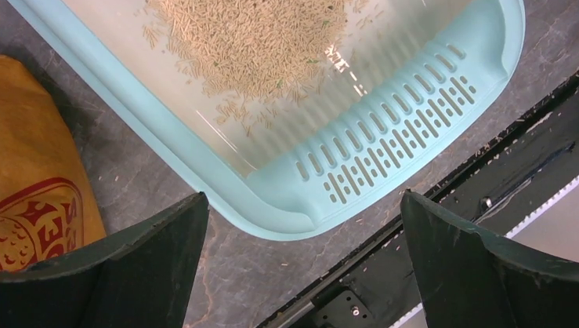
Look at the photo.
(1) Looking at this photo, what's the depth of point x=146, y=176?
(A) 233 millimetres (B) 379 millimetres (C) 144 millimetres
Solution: (B)
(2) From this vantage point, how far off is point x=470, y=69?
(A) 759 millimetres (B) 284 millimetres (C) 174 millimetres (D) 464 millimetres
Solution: (B)
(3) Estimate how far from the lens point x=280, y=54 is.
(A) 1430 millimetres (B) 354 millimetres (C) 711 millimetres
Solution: (B)
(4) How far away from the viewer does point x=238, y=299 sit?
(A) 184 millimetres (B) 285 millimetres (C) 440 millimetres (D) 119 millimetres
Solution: (C)
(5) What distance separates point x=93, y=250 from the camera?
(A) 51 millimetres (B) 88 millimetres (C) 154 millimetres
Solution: (B)
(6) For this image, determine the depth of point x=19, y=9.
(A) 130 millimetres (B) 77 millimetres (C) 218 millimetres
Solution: (C)
